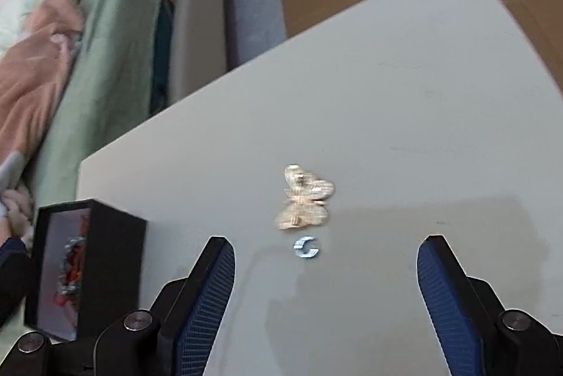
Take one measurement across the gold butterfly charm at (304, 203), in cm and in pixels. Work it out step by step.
Physical size ~ 3.5 cm
Endpoints: (301, 226), (310, 172)
Size in pixels = sqrt((310 - 301)**2 + (226 - 172)**2) = 55 px
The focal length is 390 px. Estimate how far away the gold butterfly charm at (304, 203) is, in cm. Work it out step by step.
Depth = focal length * physical size / size in pixels = 390 * 3.5 / 55 = 24.8 cm
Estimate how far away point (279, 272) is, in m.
0.232
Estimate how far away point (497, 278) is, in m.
0.174
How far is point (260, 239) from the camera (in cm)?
24.8
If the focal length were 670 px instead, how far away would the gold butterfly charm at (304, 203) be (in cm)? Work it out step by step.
Depth = focal length * physical size / size in pixels = 670 * 3.5 / 55 = 42.6 cm
